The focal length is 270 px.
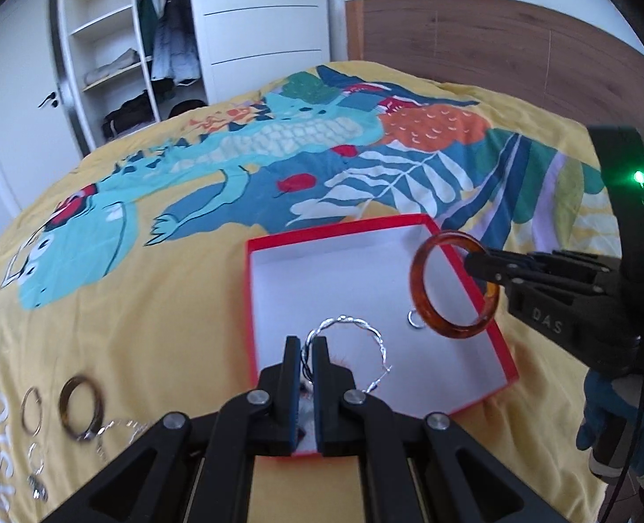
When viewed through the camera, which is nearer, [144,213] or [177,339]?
[177,339]

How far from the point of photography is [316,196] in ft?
1.262

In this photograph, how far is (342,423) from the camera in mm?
69

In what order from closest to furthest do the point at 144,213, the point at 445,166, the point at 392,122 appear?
the point at 144,213 < the point at 445,166 < the point at 392,122

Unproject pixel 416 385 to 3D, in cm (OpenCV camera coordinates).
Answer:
(8.1, 10.3, 20.2)

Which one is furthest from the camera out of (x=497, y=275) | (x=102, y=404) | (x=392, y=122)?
(x=392, y=122)

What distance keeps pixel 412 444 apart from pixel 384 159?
0.481 m

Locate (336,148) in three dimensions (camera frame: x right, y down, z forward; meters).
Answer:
(0.030, -0.219, 0.494)

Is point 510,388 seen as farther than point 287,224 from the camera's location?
No

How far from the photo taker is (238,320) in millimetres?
248

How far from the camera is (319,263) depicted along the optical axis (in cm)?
29.5

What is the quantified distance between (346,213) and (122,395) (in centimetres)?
33.0

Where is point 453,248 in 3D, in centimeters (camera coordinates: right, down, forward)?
(13.6, -1.4, 25.8)

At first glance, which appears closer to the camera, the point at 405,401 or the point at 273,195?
the point at 405,401

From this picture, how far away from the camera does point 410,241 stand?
12.38 inches

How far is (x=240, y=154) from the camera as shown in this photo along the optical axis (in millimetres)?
508

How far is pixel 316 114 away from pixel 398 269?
607 mm

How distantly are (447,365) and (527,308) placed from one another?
13.5 cm

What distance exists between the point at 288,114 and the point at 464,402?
0.804 meters

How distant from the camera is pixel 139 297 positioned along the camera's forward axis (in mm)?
266

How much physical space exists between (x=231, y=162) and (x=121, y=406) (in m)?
0.451

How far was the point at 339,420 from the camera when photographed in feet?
0.229

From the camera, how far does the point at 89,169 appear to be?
0.625 metres
